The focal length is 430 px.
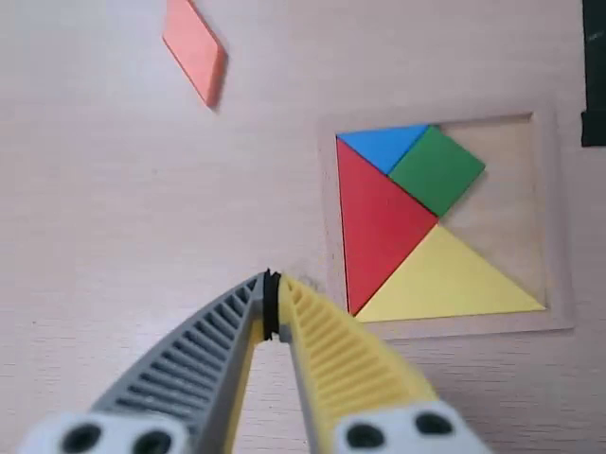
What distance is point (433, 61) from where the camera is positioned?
0.765 feet

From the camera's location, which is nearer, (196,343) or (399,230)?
(196,343)

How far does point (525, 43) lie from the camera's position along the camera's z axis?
228 millimetres

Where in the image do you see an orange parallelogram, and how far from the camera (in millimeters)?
[194,49], 248 millimeters

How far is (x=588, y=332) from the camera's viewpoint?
224 millimetres

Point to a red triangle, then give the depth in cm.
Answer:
[382, 225], 23.0 cm

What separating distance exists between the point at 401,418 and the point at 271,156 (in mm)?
185

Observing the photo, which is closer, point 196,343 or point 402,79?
point 196,343

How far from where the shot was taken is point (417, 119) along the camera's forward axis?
23.3 centimetres

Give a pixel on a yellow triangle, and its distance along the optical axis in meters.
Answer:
[445, 280], 0.225 meters

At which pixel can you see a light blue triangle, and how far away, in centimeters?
(383, 146), 23.3 centimeters

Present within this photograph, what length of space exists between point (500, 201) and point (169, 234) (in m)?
0.182

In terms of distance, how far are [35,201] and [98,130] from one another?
5.8 cm

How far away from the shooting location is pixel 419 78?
0.767 feet

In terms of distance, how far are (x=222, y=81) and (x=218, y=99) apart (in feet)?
0.035

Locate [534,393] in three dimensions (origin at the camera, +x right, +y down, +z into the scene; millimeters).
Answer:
(127, 91, 227)

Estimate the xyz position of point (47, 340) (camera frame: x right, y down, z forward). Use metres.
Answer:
(-0.146, 0.071, 0.258)

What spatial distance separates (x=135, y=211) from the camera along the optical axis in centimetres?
25.1

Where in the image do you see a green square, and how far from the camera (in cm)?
(436,169), 22.7 cm

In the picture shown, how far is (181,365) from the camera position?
90mm

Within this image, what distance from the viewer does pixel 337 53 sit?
24.0cm
